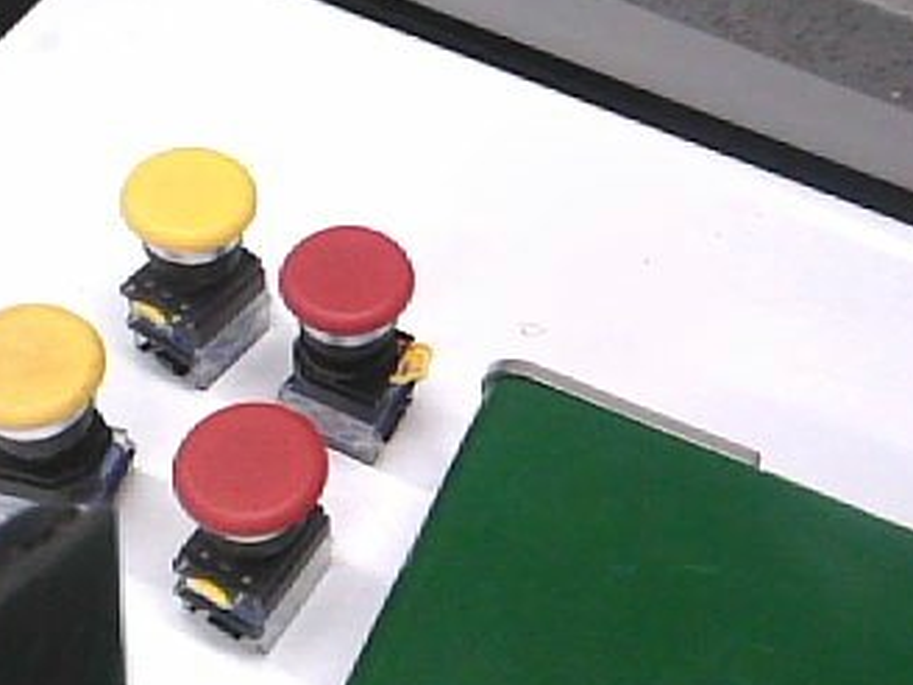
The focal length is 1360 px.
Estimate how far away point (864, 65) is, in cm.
49.1
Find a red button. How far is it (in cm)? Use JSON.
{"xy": [251, 469], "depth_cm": 34.5}
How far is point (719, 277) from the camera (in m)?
0.508
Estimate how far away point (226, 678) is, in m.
0.385
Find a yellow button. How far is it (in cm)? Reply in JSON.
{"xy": [190, 196], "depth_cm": 39.5}
